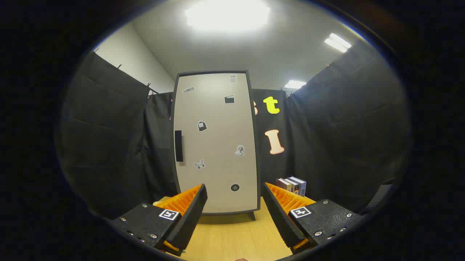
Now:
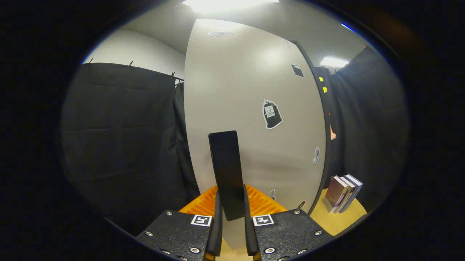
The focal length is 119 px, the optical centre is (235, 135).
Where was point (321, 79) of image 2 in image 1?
[275, 101]
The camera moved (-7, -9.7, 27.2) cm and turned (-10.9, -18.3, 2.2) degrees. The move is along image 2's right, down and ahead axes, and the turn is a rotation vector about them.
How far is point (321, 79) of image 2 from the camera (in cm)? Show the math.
Same point in image 1: (275, 101)
Lens distortion: too large to triangulate
Depth by eye ~ 133.9 cm
